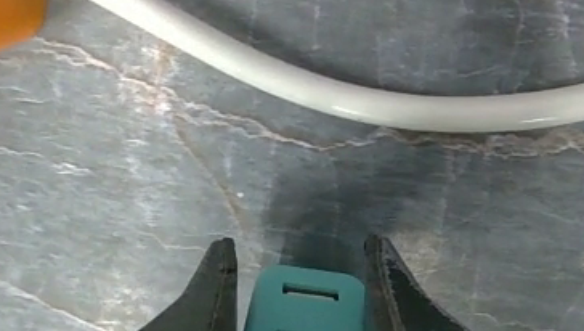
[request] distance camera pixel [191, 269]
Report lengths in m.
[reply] approximately 0.174 m
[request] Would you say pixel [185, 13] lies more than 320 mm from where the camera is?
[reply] nope
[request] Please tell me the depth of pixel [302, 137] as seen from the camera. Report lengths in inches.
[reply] approximately 6.0 in
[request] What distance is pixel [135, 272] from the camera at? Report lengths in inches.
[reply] approximately 7.0 in
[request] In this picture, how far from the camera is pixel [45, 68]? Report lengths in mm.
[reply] approximately 160 mm
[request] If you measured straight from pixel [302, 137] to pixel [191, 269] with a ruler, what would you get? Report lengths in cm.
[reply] approximately 4.7 cm
